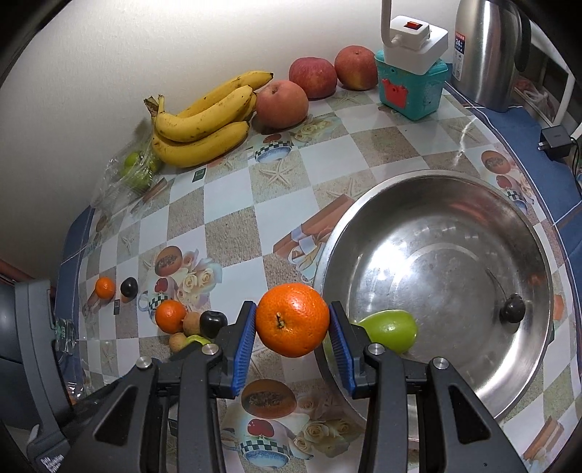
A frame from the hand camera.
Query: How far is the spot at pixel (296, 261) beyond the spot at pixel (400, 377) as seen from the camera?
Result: 14.6 cm
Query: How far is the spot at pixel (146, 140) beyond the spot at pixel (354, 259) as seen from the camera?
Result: 15.9 cm
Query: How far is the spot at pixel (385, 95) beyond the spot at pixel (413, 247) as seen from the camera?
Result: 5.2 cm
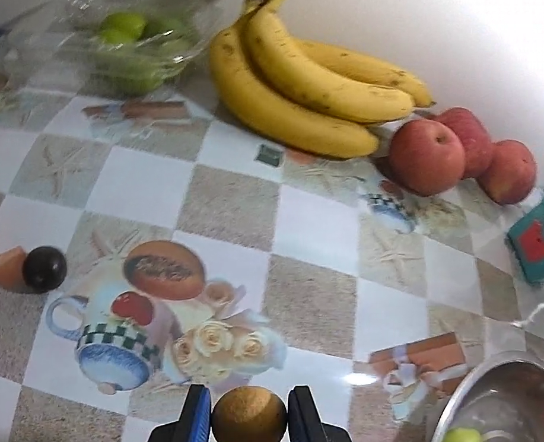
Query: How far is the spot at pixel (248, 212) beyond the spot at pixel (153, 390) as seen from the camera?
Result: 8.1 cm
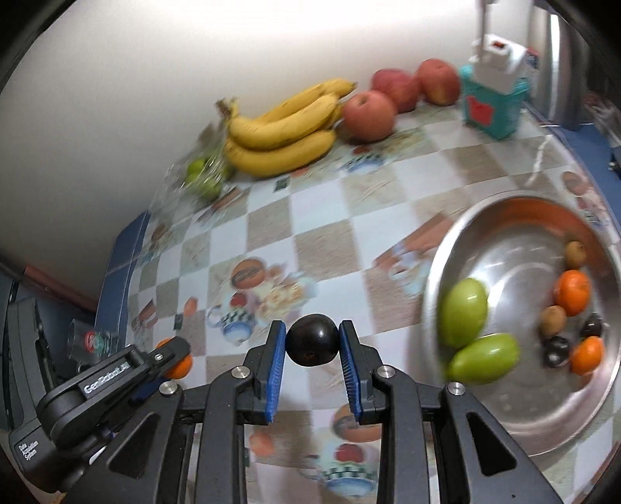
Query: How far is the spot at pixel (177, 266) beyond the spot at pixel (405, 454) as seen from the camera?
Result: 29.5 cm
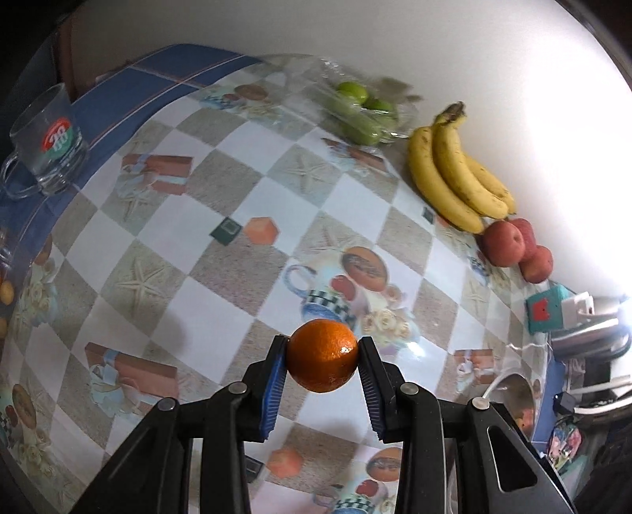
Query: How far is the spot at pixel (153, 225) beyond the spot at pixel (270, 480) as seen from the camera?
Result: 3.1 cm
